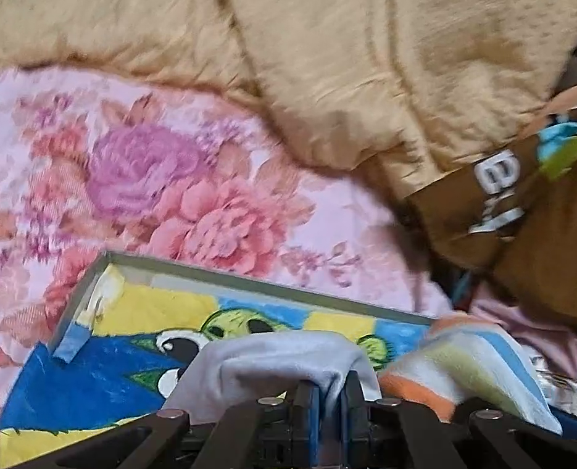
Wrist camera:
**Question:** What's the camera depth reading for the striped towel at (473, 371)? Measure in centimeters.
**Answer:** 17.8 cm

**Question:** Which is the far one, the pale grey cloth at (263, 362) or pixel (512, 171)?
**Answer:** pixel (512, 171)

**Question:** How far back from pixel (284, 448) is pixel (207, 207) along the optical axis? Measure in centimeters.
**Answer:** 38.4 cm

**Question:** Need the closer of the shallow grey tray at (262, 289) and pixel (63, 305) to the camera.
**Answer:** pixel (63, 305)

